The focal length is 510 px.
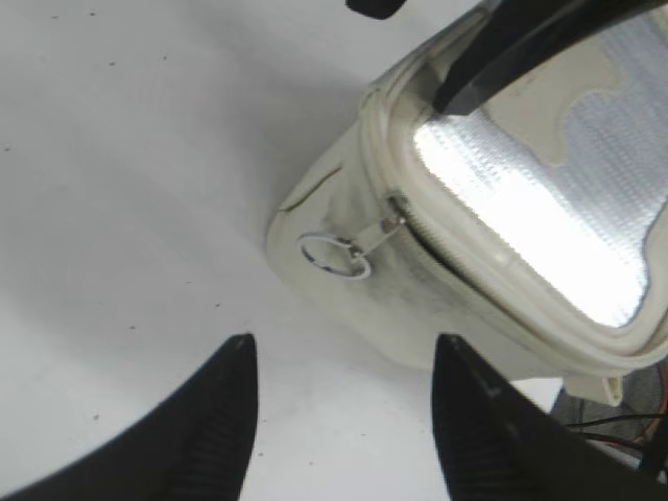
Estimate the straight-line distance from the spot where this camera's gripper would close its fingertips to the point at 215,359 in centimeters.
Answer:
3.2

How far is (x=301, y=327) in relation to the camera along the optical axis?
0.286 meters

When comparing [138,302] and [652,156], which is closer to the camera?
[652,156]

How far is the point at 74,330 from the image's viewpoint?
246mm

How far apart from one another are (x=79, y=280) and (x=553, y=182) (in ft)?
0.716

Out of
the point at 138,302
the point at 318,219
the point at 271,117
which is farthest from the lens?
the point at 271,117

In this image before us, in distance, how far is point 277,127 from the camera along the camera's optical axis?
1.015ft

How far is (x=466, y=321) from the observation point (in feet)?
0.611

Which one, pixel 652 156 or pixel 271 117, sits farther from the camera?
pixel 271 117

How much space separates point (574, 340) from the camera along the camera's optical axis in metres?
0.177

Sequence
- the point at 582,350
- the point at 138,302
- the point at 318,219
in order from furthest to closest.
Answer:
the point at 138,302, the point at 318,219, the point at 582,350

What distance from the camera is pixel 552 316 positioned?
178 mm

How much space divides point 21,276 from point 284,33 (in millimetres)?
204

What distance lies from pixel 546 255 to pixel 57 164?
23.1 centimetres

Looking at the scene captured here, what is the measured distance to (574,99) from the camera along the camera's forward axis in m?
0.208

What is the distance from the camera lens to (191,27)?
0.303m

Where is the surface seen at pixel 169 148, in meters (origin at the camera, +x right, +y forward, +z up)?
(-0.090, 0.282, 0.046)

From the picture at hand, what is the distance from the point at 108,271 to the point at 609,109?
24.1 cm

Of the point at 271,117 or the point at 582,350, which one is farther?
the point at 271,117

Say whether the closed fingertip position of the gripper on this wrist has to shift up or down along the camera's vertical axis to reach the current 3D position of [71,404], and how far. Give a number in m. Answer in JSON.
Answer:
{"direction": "down", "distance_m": 0.047}

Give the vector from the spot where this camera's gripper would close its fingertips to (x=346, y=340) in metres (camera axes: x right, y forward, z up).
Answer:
(0.005, 0.173, -0.030)

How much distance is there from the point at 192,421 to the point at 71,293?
0.198 meters

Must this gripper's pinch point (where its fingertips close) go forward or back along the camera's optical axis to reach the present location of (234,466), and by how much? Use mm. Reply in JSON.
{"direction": "back", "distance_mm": 22}

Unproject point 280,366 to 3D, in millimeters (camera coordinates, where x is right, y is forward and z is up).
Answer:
(-29, 277, -72)

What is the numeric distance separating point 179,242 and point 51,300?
64 millimetres

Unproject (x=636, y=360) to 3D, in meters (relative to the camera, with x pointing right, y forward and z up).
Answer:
(0.108, 0.185, -0.045)

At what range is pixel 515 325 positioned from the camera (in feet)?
0.577
